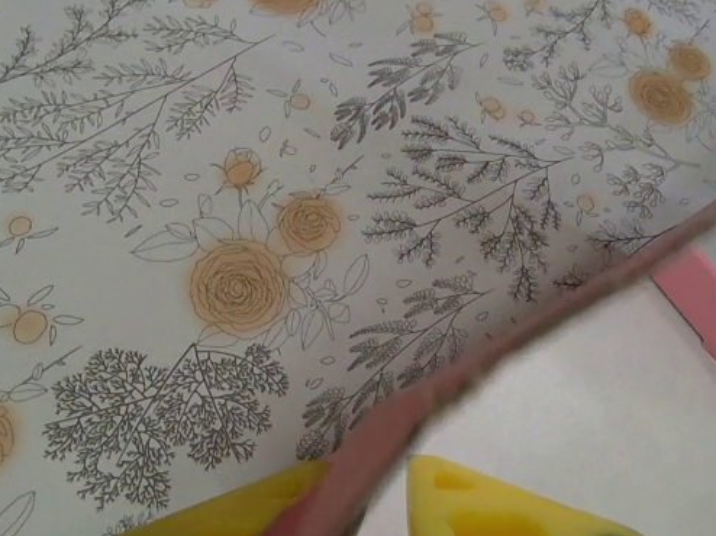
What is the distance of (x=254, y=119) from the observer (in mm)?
262

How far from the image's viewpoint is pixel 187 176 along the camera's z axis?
0.801 feet

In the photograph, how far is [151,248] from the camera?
0.749 feet

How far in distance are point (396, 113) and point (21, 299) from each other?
18.3 cm

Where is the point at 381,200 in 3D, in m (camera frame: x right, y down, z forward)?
(0.011, -0.031, 0.258)

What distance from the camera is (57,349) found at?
20.6 cm

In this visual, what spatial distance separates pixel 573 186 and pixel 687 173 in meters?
0.073

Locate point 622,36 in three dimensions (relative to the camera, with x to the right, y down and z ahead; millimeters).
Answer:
(157, -137, 335)

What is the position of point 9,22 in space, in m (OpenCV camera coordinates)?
(-0.159, -0.112, 0.257)

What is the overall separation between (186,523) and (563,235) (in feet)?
0.781

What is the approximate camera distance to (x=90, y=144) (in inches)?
9.49

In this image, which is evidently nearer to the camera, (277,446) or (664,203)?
(277,446)

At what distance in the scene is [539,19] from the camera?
1.071 ft

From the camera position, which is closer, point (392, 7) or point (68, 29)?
point (68, 29)

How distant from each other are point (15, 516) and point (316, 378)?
111mm

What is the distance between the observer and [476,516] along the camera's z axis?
0.232 ft

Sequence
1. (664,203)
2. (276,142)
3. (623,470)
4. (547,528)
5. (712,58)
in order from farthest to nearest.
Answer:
1. (712,58)
2. (664,203)
3. (276,142)
4. (623,470)
5. (547,528)

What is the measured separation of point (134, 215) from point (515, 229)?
170 mm

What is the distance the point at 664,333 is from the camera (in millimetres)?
256

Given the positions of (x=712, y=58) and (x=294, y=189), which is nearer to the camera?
(x=294, y=189)

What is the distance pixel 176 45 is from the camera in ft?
0.886

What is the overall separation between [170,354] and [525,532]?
170 mm

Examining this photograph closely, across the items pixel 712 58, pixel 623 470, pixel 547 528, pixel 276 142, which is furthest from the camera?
pixel 712 58
